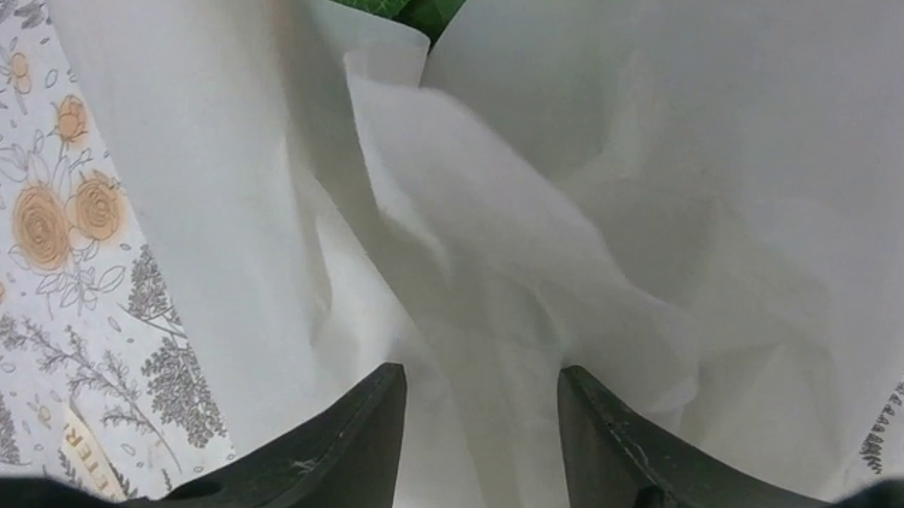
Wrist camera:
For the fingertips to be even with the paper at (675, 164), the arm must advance 1.6 in.
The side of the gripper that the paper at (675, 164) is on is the right.
